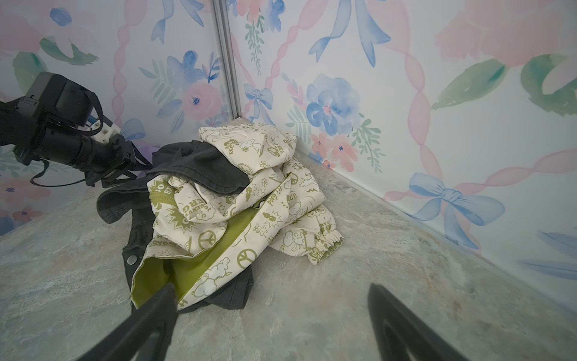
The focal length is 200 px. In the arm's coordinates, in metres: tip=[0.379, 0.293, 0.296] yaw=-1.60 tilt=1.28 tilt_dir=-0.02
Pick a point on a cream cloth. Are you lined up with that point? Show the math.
Cream cloth: at (250, 146)
Where the gripper would land if lowered vertically: below the image
Gap right in the image ≈ -0.042 m
Gap up in the image ≈ 0.293 m
Image right, in the arm's axes = (cos(yaw), sin(yaw)) = (cos(-1.60), sin(-1.60)) = (-0.029, -1.000)
Image up, in the arm's axes = (-sin(yaw), cos(yaw)) = (1.000, -0.029)
Move = gap right × image right + gap up × image up = -0.042 × (-0.029, -1.000) + 0.293 × (1.000, -0.029) = (0.294, 0.034) m
Goal = tip + move = (0.379, 0.293) + (0.294, 0.034) = (0.673, 0.327) m
Length of the move = √(0.294² + 0.034²) = 0.296 m
Lined up (within 0.02 m)? 0.296 ≥ 0.02, so no
